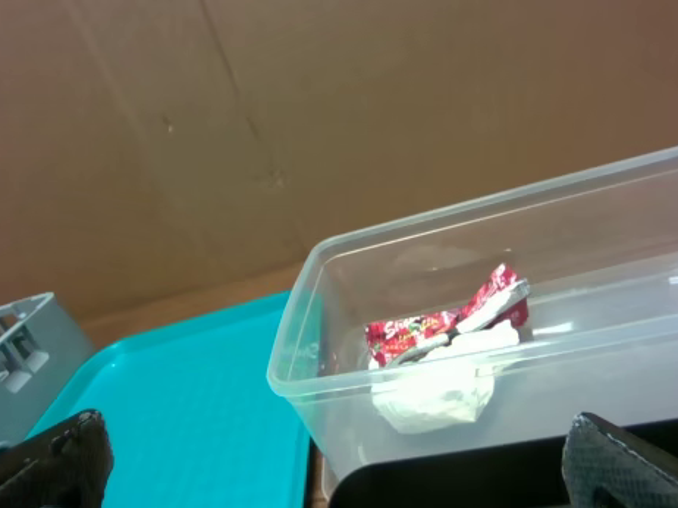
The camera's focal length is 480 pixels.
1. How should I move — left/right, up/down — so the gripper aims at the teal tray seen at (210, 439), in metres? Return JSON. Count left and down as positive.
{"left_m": 0.104, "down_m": 0.223}
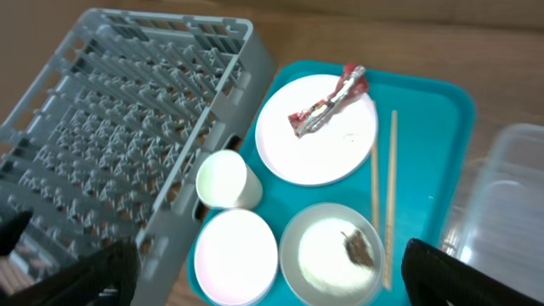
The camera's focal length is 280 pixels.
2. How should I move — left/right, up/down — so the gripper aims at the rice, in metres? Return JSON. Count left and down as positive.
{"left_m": -0.086, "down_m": 0.216}
